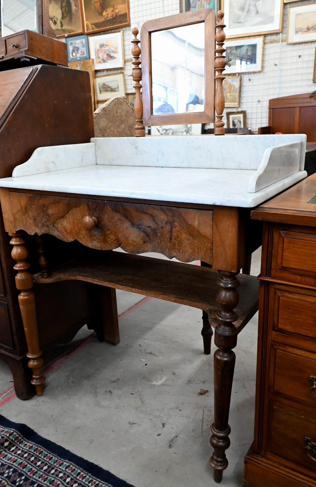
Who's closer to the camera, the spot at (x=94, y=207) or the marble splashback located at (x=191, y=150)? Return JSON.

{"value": "spot at (x=94, y=207)"}

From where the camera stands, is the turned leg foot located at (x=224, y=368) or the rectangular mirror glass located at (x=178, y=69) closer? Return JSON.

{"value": "turned leg foot"}

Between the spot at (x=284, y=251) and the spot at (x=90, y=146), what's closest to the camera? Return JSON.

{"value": "spot at (x=284, y=251)"}

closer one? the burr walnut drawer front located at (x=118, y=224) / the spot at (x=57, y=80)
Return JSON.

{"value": "burr walnut drawer front located at (x=118, y=224)"}

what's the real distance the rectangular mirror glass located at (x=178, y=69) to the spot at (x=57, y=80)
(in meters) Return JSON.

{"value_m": 0.44}

